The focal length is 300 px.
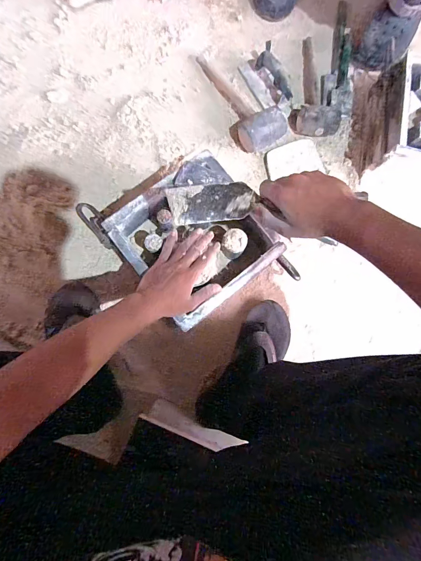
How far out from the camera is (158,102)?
69.6 centimetres

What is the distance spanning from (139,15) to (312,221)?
0.725m

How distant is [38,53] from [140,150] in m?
0.331

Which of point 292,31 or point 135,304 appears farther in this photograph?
point 292,31

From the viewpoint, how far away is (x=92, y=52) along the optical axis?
704mm

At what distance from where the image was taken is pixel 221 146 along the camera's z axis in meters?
0.690

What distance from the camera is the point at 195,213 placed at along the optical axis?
456mm

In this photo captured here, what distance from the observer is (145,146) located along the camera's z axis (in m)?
0.681

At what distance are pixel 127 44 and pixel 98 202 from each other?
400 mm

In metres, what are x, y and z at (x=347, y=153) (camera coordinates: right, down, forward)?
(0.322, -0.298, 0.713)

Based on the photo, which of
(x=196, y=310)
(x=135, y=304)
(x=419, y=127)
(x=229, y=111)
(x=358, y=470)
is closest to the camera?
(x=358, y=470)

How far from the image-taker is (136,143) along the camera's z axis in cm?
67.9

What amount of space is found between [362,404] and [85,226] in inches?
22.69

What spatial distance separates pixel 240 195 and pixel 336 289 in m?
0.391

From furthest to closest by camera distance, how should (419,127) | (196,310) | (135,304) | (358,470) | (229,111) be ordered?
(229,111)
(419,127)
(196,310)
(135,304)
(358,470)

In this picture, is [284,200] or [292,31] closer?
[284,200]

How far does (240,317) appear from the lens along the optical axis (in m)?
0.651

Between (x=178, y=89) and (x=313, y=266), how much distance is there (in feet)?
1.700

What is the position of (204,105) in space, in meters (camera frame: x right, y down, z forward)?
(-0.015, -0.409, 0.709)

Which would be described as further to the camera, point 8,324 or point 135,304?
point 8,324

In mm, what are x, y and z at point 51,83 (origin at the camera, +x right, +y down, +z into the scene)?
(-359, -445, 686)

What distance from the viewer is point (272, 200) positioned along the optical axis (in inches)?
15.42

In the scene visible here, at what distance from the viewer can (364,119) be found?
2.347 ft
